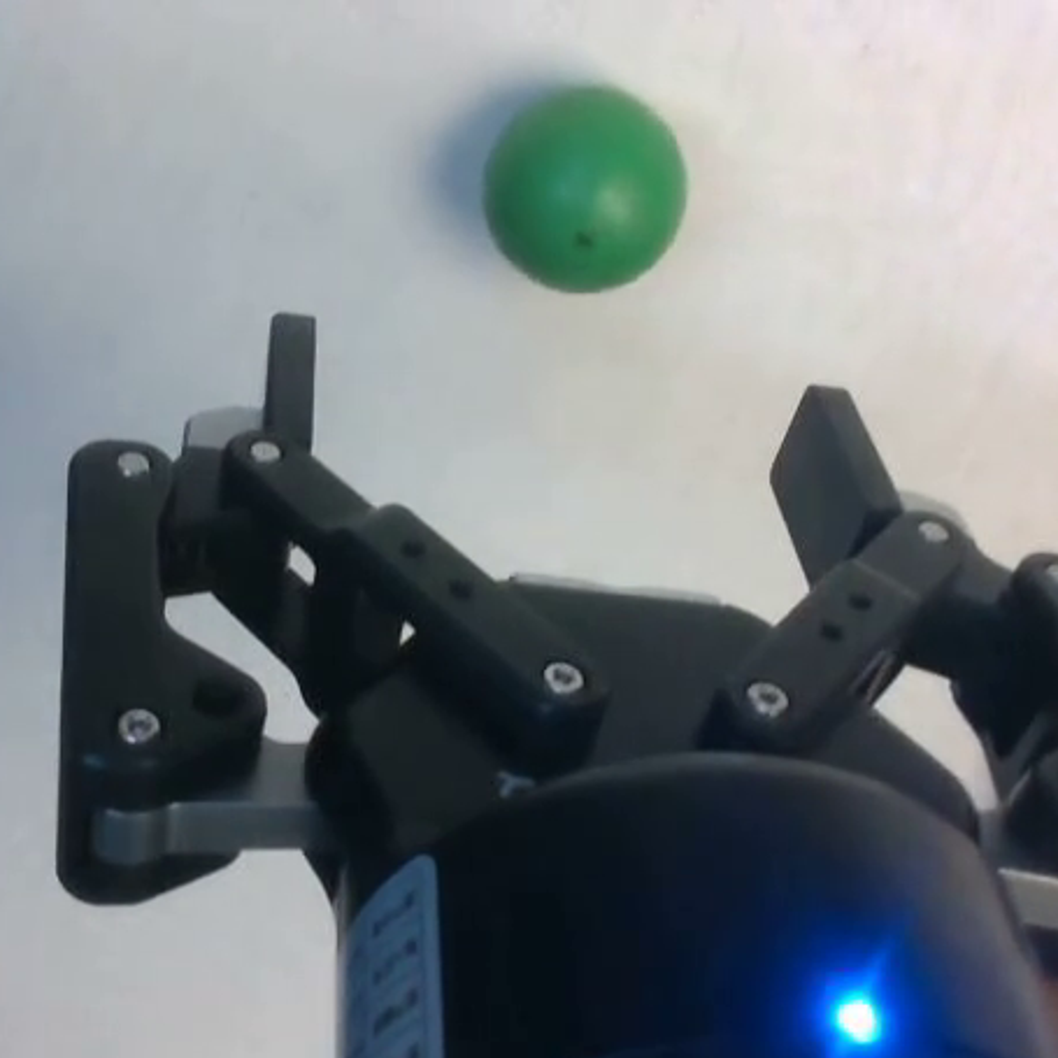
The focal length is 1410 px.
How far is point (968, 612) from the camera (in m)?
0.172
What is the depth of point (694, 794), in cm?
11.6
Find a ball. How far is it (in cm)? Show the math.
Location: (582, 187)
Opposite edges: (585, 84), (585, 291)
Span in the image = 291 - 84 = 207 px
True span ≈ 4.3 cm
Distance = focal length · true span / span in the image = 1410 · 4.3 / 207 = 29.3 cm
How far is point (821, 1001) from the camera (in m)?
0.101
